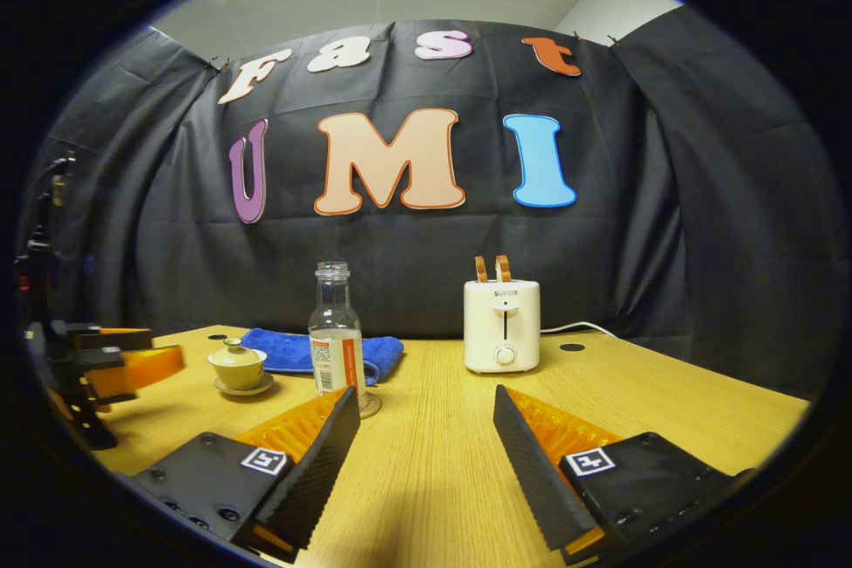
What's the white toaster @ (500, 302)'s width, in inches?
Approx. 4.6 in
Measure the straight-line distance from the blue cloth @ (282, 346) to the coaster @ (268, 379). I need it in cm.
Approx. 14.6 cm
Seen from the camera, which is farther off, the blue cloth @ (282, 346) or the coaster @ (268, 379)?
The blue cloth
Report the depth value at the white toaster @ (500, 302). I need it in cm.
Approx. 39.6 cm
